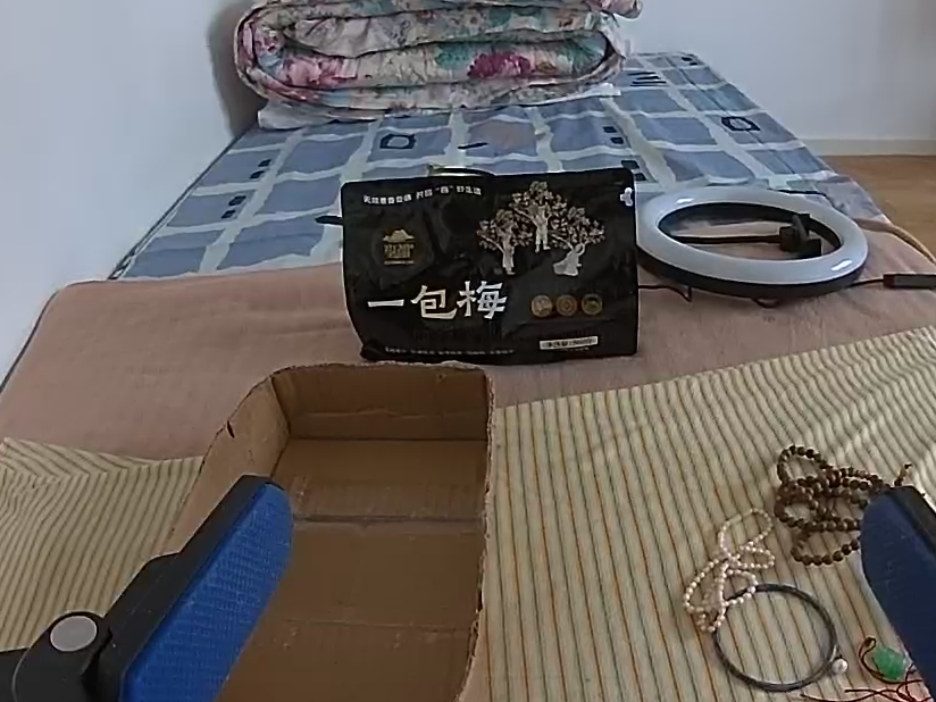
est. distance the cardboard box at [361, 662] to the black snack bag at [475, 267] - 320 millimetres
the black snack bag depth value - 558 millimetres
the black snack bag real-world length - 237 millimetres
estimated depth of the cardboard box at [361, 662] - 326 millimetres
